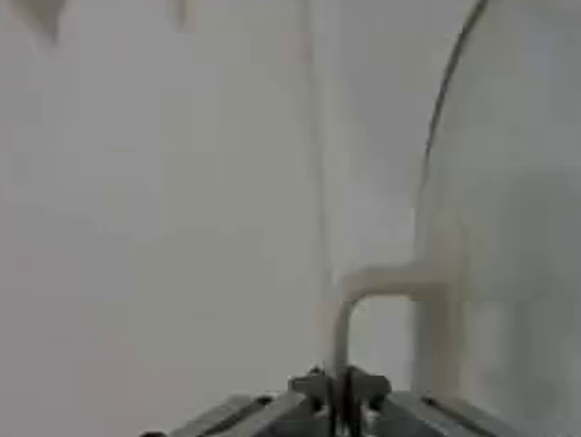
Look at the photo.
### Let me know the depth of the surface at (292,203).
Roughly 594 millimetres.

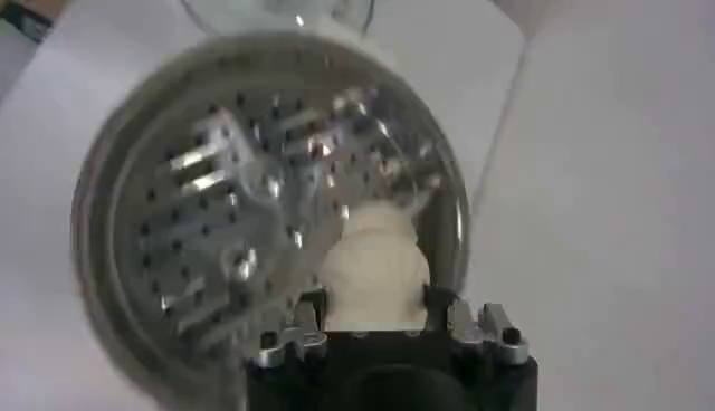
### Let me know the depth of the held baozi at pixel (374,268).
Roughly 194 millimetres.

